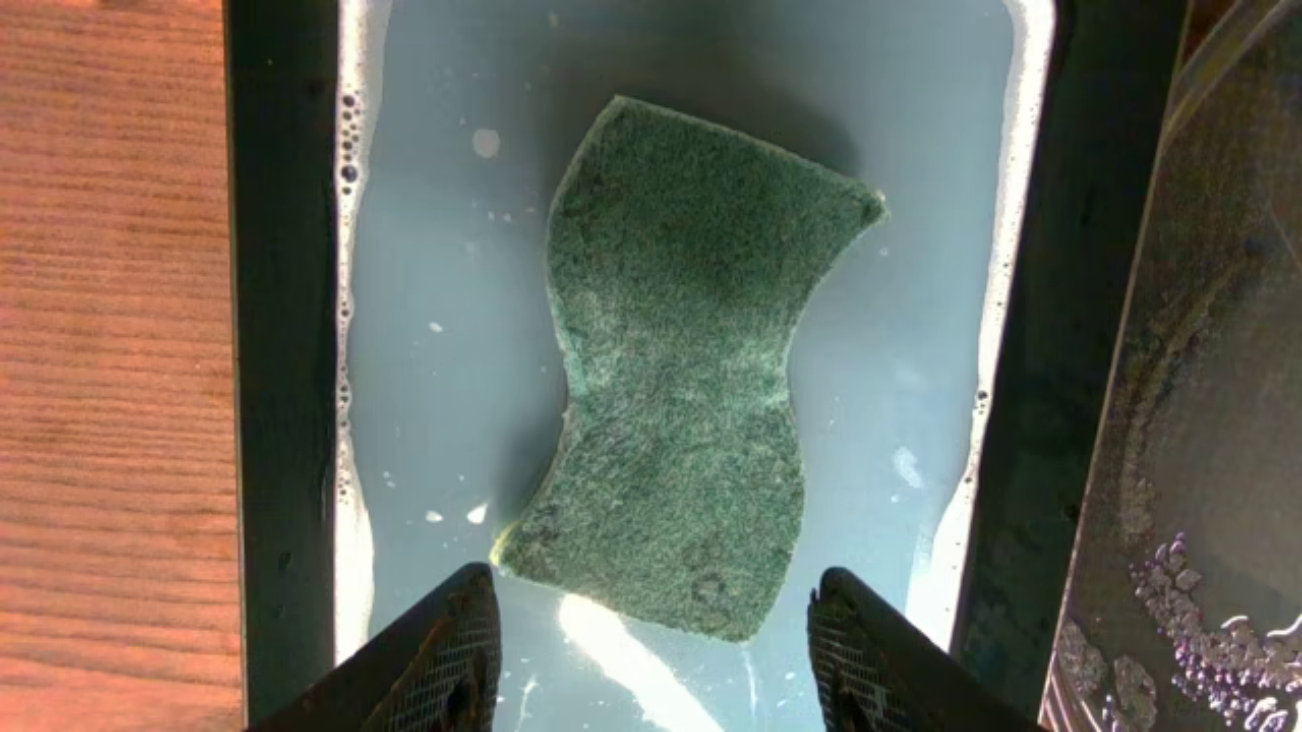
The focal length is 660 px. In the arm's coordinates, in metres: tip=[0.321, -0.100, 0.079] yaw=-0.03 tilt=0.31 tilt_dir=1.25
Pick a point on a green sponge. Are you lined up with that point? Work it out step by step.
Green sponge: pixel (680, 387)
Spot straight below the gripper: (628, 472)
Gap right in the image: about 0.012 m
Gap up in the image: about 0.020 m
Image right, in the arm's axes = (cos(yaw), sin(yaw)) = (cos(-0.03), sin(-0.03)) = (1.000, -0.030)
Image up, in the arm's axes = (-sin(yaw), cos(yaw)) = (0.030, 1.000)
Move = gap right * image right + gap up * image up = 0.012 * (1.000, -0.030) + 0.020 * (0.030, 1.000) = (0.013, 0.020) m
New position = tip + move = (0.321, -0.100) + (0.013, 0.020) = (0.334, -0.080) m
Length of the move = sqrt(0.013^2 + 0.020^2) = 0.024 m
Lined up (within 0.02 m)? 0.024 >= 0.02, so no
